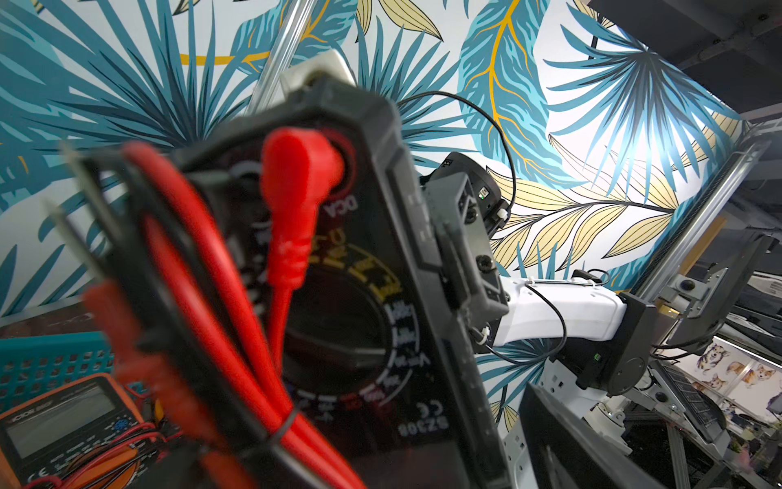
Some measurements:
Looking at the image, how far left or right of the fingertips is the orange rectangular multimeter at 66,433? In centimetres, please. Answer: Left 27.3 cm
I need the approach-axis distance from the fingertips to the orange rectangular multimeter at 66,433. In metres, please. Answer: 0.076 m
